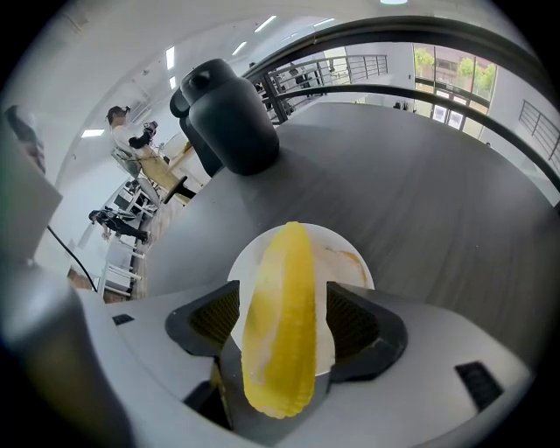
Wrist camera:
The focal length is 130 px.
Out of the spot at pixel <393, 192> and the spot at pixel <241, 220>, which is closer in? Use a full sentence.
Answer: Of the spot at pixel <241, 220> and the spot at pixel <393, 192>, the one nearer the lens is the spot at pixel <393, 192>.
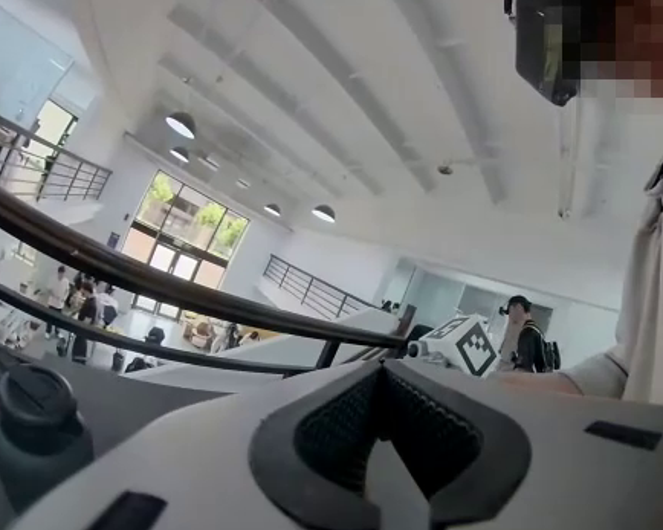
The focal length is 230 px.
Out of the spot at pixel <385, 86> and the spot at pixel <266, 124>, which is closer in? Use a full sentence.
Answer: Of the spot at pixel <266, 124> and the spot at pixel <385, 86>, the one nearer the lens is the spot at pixel <385, 86>.
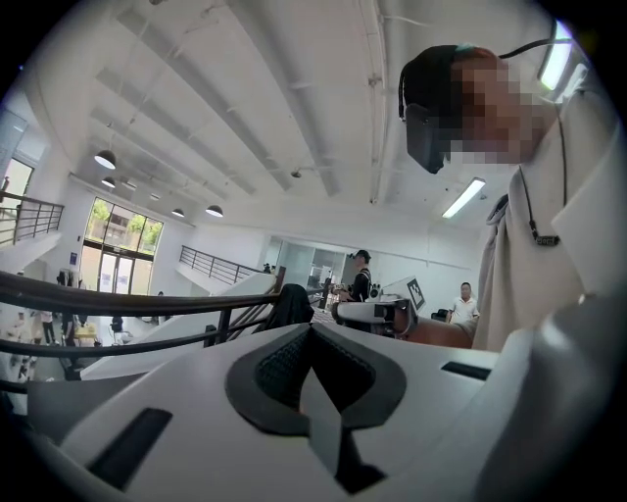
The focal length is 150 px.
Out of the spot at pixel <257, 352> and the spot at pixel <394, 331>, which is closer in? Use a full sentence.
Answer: Of the spot at pixel <394, 331> and the spot at pixel <257, 352>, the one nearer the lens is the spot at pixel <257, 352>.
